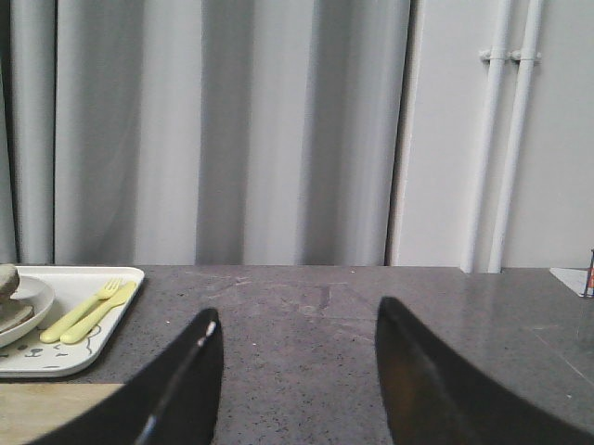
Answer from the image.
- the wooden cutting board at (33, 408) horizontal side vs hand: left
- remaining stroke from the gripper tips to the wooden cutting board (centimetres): 19.9
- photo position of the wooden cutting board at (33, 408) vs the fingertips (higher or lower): lower
